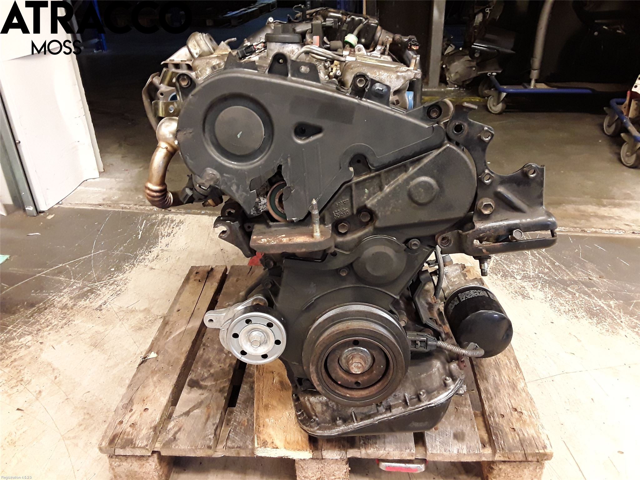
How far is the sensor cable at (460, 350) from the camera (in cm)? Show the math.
Edges: (437, 346), (484, 353)
Physical size ~ 7.6 cm
Size in pixels = sqrt((484 - 437)**2 + (353 - 346)**2) = 48 px
Focal length ~ 520 px
Distance = focal length * physical size / size in pixels = 520 * 7.6 / 48 = 82.3 cm
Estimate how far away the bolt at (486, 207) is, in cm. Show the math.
Edges: (476, 206), (494, 206)
Physical size ~ 2.5 cm
Size in pixels = 494 - 476 = 18 px
Distance = focal length * physical size / size in pixels = 520 * 2.5 / 18 = 72.2 cm
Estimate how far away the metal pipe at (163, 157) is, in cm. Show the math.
Edges: (162, 119), (166, 209)
Physical size ~ 14.4 cm
Size in pixels = sqrt((166 - 162)**2 + (209 - 119)**2) = 90 px
Distance = focal length * physical size / size in pixels = 520 * 14.4 / 90 = 83.2 cm
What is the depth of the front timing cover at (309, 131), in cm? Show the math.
Edges: (178, 121), (442, 138)
Physical size ~ 33.6 cm
Size in pixels = sqrt((442 - 178)**2 + (138 - 121)**2) = 265 px
Distance = focal length * physical size / size in pixels = 520 * 33.6 / 265 = 65.9 cm
